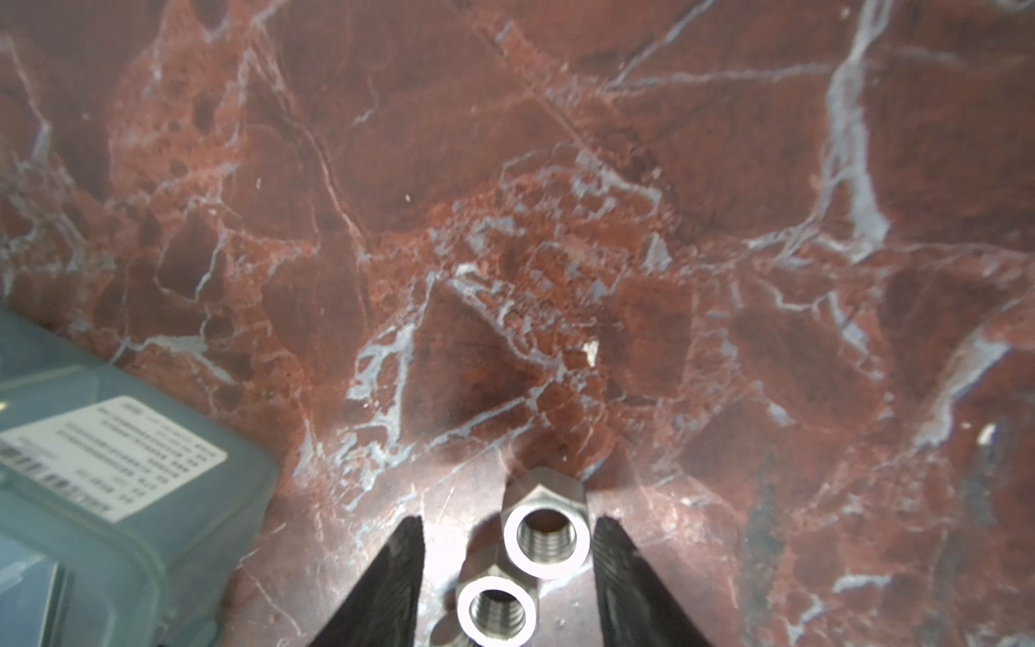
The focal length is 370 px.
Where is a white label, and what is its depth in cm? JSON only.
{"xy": [109, 454], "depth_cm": 8.6}
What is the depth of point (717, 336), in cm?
9.7
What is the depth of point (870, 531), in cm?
10.2
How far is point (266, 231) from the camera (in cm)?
10.6
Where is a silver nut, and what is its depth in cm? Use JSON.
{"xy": [547, 537], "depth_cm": 10.9}
